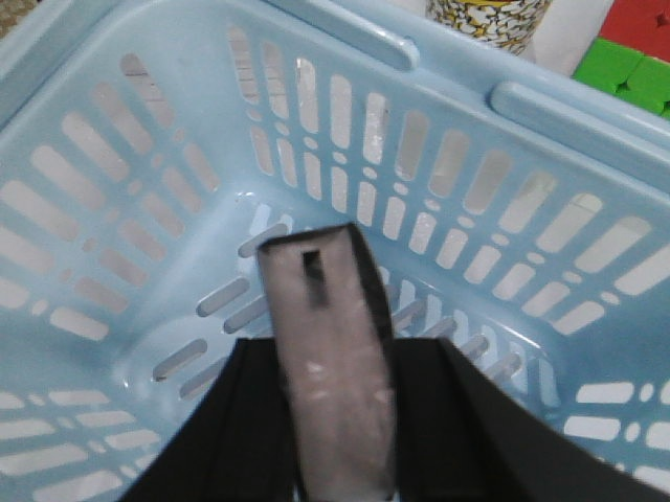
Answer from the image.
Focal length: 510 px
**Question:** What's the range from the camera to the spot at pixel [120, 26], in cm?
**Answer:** 21.7 centimetres

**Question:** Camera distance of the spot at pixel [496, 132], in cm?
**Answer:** 20.2 centimetres

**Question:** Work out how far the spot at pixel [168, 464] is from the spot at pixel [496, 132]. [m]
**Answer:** 0.171 metres

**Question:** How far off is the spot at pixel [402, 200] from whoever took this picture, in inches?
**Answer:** 11.1 inches

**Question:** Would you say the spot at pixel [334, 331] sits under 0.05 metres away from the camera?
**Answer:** no

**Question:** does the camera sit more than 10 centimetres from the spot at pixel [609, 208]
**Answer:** yes

